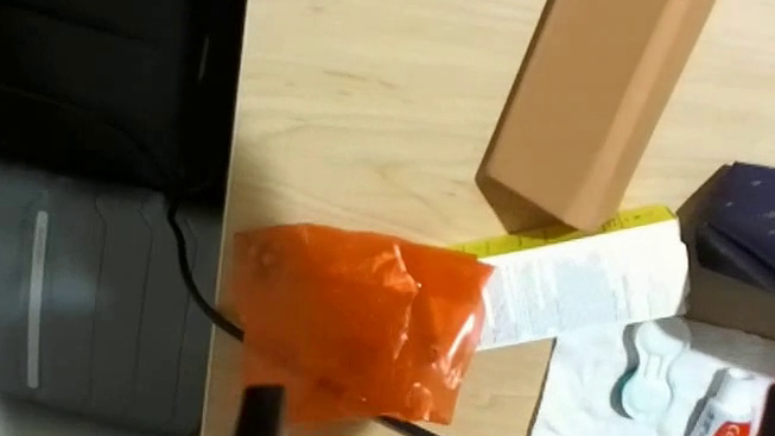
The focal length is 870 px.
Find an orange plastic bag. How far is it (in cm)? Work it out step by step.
Location: (357, 302)
Edges: (353, 417), (364, 233)
Size in the image = √((364 - 353)² + (417 - 233)²) = 184 px
True size ≈ 9.7 cm
Distance = focal length × true size / size in the image = 870 × 9.7 / 184 = 45.9 cm
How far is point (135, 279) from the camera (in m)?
1.10
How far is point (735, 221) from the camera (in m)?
0.41
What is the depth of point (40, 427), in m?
1.27
